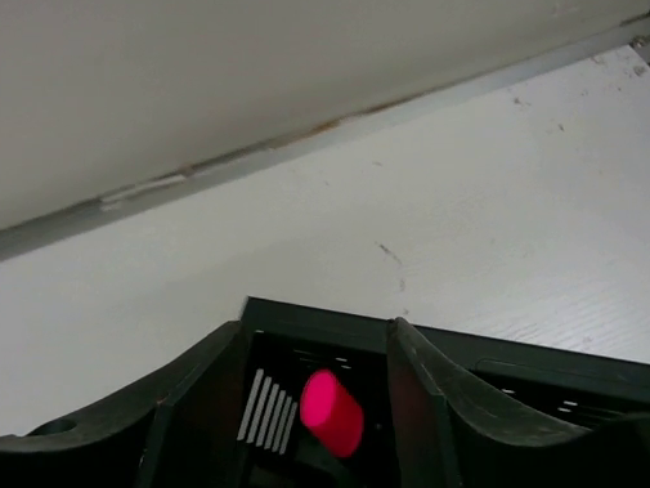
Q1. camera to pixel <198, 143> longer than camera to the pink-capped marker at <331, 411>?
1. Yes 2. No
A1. 1. Yes

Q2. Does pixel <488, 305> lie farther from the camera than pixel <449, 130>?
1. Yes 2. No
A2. 2. No

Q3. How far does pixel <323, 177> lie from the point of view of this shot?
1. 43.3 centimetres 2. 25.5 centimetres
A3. 1. 43.3 centimetres

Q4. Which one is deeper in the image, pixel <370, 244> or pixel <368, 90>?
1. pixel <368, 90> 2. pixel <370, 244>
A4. 1. pixel <368, 90>

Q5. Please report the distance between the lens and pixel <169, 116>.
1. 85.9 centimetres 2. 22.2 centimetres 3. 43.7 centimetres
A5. 3. 43.7 centimetres

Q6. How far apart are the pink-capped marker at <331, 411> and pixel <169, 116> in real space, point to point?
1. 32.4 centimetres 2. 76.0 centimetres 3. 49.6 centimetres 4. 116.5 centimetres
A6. 1. 32.4 centimetres

